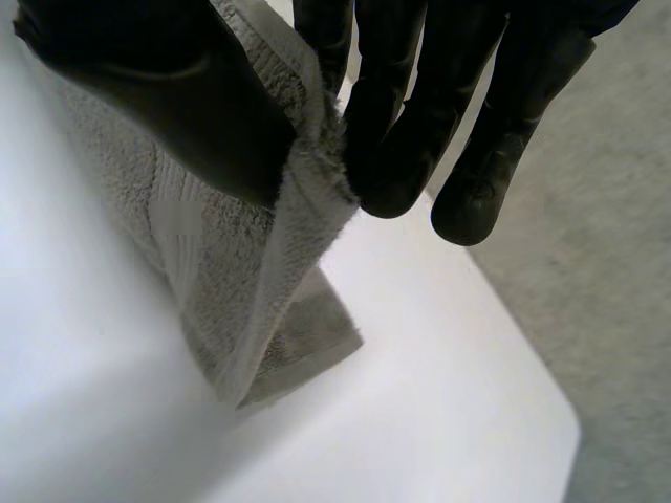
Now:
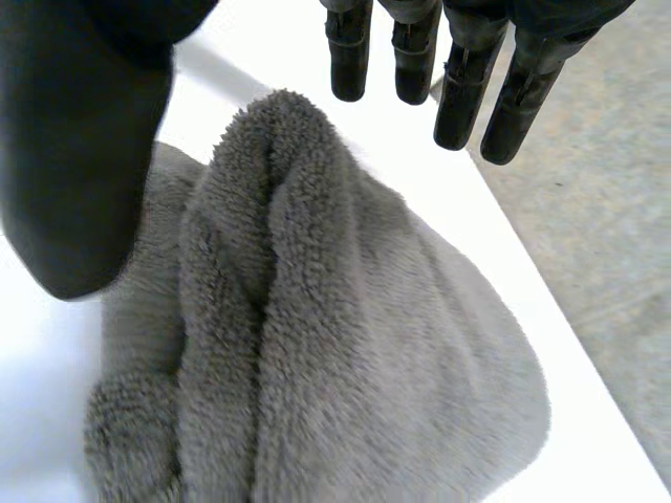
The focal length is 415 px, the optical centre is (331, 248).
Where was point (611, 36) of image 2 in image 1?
out of view
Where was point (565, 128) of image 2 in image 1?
out of view
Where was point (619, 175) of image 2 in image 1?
out of view
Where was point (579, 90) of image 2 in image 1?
out of view
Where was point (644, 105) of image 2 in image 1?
out of view
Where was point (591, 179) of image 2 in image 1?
out of view
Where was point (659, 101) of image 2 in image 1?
out of view
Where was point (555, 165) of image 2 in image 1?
out of view
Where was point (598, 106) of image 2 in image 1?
out of view
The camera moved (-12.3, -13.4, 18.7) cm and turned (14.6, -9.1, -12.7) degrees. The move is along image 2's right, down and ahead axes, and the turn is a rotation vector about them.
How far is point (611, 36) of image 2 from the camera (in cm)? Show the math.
Match in image 1: out of view, so can't triangulate
Estimated depth ≈ 66.7 cm
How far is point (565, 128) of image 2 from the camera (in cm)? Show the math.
Match in image 1: out of view, so can't triangulate
Estimated depth ≈ 69.4 cm
